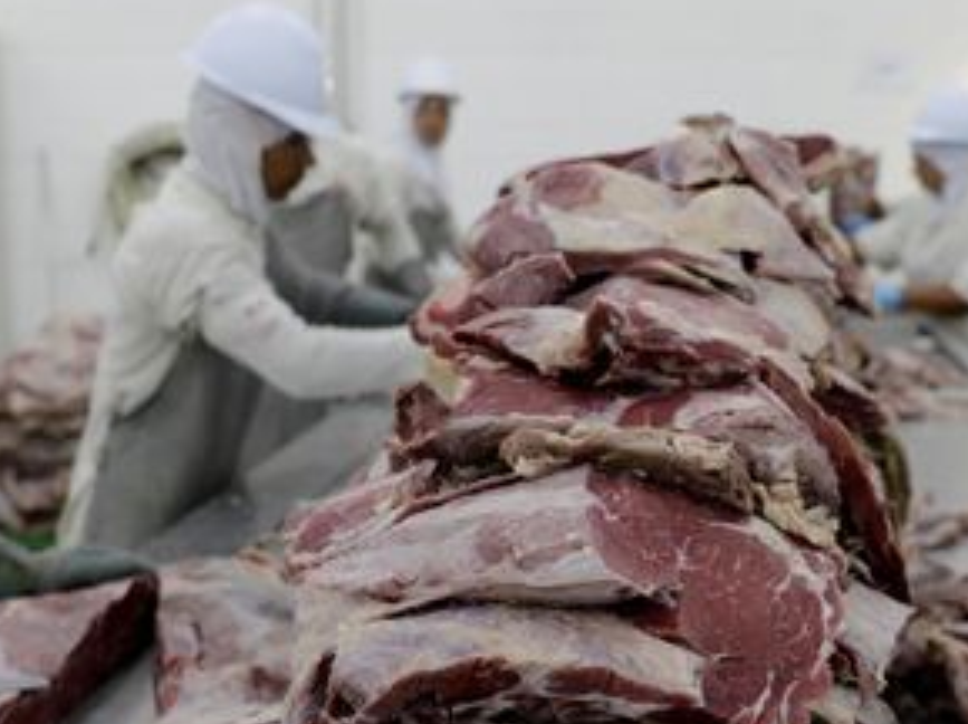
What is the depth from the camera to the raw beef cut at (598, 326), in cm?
170.8
